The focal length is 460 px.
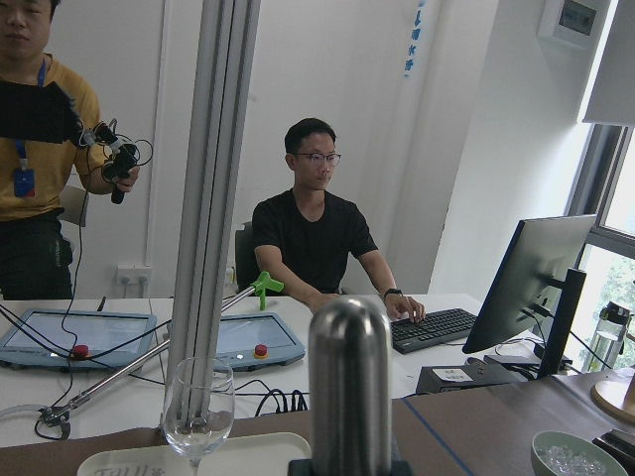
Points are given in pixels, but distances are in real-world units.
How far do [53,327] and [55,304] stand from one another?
6.18 inches

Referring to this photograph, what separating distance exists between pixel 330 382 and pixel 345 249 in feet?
5.57

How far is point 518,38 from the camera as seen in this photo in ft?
7.18

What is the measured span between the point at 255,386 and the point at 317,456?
90.1cm

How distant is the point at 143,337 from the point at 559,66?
7.784ft

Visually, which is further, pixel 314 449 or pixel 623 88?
pixel 623 88

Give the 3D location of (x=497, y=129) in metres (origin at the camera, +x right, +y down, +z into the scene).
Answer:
(0.896, -0.557, 2.305)

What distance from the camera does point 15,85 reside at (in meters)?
0.98

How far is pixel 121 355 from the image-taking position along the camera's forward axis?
3.217ft

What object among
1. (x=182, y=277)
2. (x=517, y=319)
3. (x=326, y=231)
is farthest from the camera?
(x=326, y=231)

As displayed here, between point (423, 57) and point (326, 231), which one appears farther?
point (423, 57)

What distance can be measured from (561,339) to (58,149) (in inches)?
62.95

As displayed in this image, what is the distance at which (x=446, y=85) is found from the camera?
7.596 feet

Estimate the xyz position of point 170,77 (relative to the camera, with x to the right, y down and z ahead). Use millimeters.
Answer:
(-715, -788, 2231)

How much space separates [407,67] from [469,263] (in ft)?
3.63

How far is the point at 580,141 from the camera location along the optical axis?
8.564 feet

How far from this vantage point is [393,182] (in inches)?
102.39

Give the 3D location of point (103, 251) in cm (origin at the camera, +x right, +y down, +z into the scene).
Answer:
(-110.3, 5.5, 237.5)

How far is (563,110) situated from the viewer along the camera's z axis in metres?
2.47

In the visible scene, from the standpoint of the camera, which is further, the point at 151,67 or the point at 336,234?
the point at 151,67

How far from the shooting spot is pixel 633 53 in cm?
230.7

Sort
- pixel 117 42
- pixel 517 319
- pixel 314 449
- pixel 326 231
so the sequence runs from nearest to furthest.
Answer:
pixel 314 449
pixel 517 319
pixel 326 231
pixel 117 42

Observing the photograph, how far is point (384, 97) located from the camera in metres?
2.66
